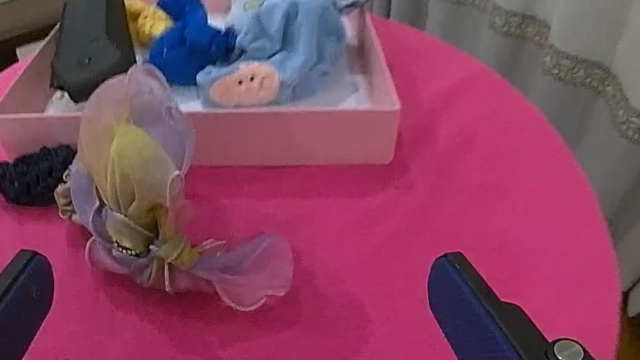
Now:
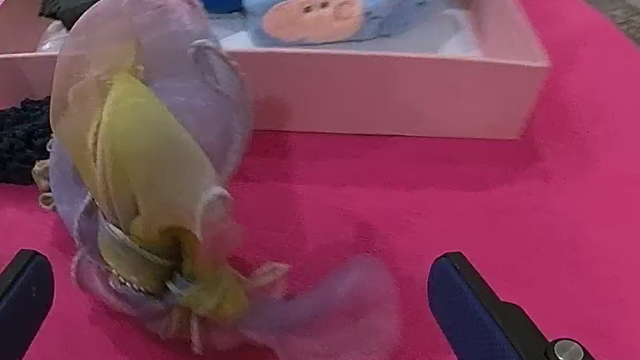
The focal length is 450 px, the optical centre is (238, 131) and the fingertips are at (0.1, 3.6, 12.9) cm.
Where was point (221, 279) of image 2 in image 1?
[182, 239]
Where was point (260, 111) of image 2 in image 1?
[206, 153]
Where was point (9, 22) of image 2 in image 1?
[23, 89]
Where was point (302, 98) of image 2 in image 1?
[233, 143]
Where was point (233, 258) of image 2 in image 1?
[189, 232]
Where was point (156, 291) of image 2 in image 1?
[142, 253]
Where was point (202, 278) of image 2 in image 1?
[170, 239]
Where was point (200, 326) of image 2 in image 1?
[169, 272]
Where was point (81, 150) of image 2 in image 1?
[98, 167]
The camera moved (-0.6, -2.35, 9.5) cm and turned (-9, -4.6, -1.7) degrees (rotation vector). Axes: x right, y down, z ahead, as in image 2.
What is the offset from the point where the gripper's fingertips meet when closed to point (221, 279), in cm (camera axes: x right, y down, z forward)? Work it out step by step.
Match in image 1: (182, 239)
Lens distortion: small
Corrected for the turn = (182, 239) rotated by (9, 4.6, 1.7) degrees = (217, 165)
Shift in y = 165 - 279 = -114 px
Pixels from centre = 165 - 131 = 34 px
Depth = (focal length × move down - pixels from centre × move ahead) / shift = (450 × (-2.35) - 34 × 9.5) / (-114) = (-1057.5 - 323) / (-114) = -1380.5 / (-114) = 12.1 cm
Right of the camera ≈ -0.5 cm
Down from the camera ≈ 4.2 cm
Offset = (right, down, depth) - fingertips = (-0.5, 4.2, 12.1) - (0.1, 3.6, 12.9) = (-0.6, 0.6, -0.8) cm
Between the fingers? yes
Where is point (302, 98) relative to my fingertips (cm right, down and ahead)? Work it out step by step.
Match in image 1: (233, 143)
Lens distortion: small
Corrected for the turn = (233, 143) rotated by (9, 4.6, 1.7) degrees = (270, 72)
Shift in x = 270 - 302 = -32 px
Pixels from centre = 270 - 238 = 32 px
Depth = (focal length × move right - pixels from centre × move ahead) / shift = (450 × (-0.6) - 32 × 9.5) / (-32) = (-270 - 304) / (-32) = -574 / (-32) = 17.9 cm
Right of the camera = (x - centre x) × depth / focal length = (302 - 238) × 17.9 / 450 = 2.5 cm
Down from the camera = (y - centre y) × depth / focal length = (98 - 131) × 17.9 / 450 = -1.3 cm
Offset = (right, down, depth) - fingertips = (2.5, -1.3, 17.9) - (0.1, 3.6, 12.9) = (2.4, -4.9, 5.0) cm
Between the fingers? no
